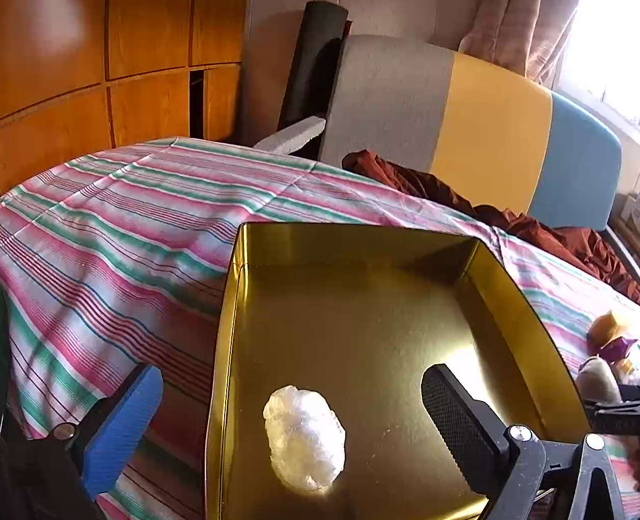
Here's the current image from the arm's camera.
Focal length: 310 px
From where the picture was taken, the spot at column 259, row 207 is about 42.9 cm away.
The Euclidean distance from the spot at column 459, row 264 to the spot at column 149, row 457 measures 37.1 cm.
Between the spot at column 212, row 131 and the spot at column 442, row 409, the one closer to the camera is the spot at column 442, row 409.
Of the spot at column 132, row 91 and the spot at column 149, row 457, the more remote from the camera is the spot at column 132, row 91.
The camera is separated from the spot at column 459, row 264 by 35.7 cm.
